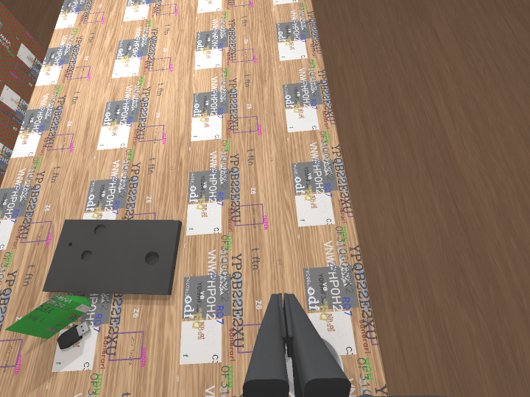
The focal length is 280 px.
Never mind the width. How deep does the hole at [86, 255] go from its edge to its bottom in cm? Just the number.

0.5

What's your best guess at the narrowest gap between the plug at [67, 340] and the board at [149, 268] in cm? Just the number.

3.3

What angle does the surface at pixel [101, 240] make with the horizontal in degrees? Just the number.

0

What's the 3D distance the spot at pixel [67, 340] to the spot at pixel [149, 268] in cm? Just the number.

12.1

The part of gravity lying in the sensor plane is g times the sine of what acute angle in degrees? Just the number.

23

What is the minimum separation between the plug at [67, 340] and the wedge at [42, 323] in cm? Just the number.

0.7

